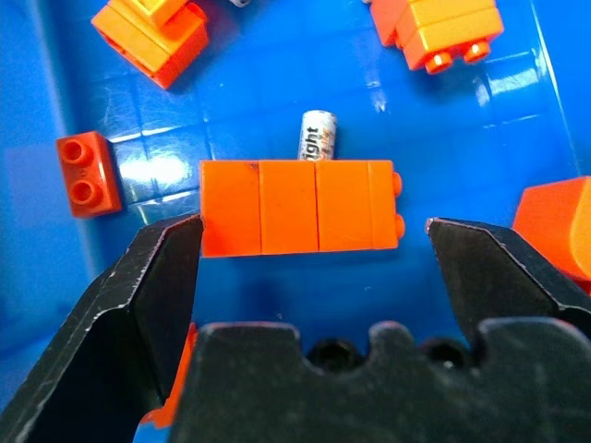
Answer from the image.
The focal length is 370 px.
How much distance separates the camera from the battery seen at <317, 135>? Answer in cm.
13.1

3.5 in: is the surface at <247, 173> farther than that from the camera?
Yes.

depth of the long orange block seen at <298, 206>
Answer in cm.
11.5

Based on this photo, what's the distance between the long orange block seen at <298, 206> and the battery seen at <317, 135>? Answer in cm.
3.2

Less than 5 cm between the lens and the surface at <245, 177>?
No.

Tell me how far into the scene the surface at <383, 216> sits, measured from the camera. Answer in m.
0.120

